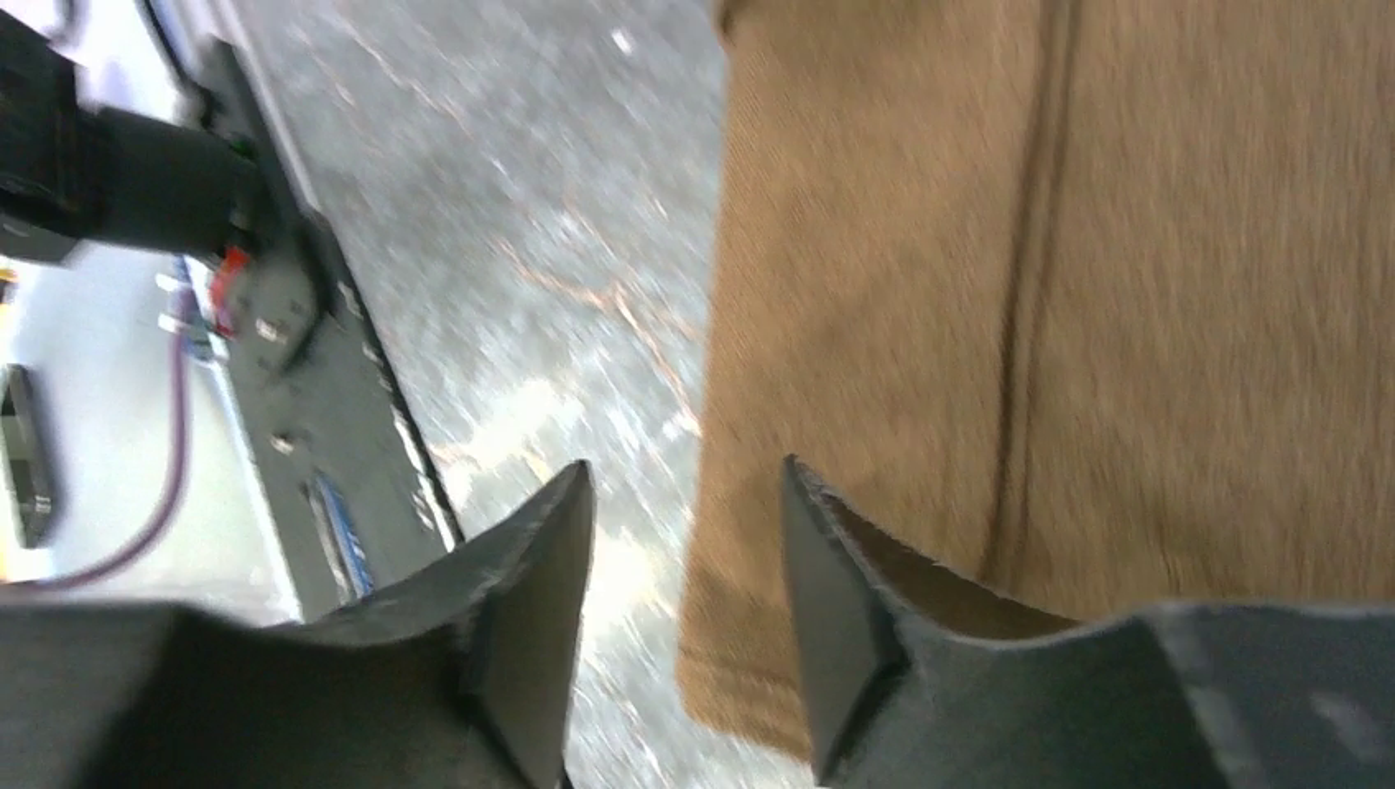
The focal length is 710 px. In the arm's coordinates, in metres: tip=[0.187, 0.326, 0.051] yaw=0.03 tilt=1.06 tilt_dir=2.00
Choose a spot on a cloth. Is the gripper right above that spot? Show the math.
Cloth: at (1053, 288)
Where the gripper would land: (773, 468)
Gap right in the image ≈ 0.064 m
Gap up in the image ≈ 0.040 m
Image right, in the arm's axes = (cos(yaw), sin(yaw)) = (cos(0.03), sin(0.03)) = (1.000, 0.030)
Image up, in the arm's axes = (-sin(yaw), cos(yaw)) = (-0.030, 1.000)
Move = gap right · image right + gap up · image up = 0.064 · (1.000, 0.030) + 0.040 · (-0.030, 1.000) = (0.063, 0.042) m
Target = tip + move = (0.187, 0.326) + (0.063, 0.042) = (0.250, 0.368) m
Length of the move = √(0.063² + 0.042²) = 0.076 m
Lined up (within 0.02 m)? 0.076 ≥ 0.02, so no
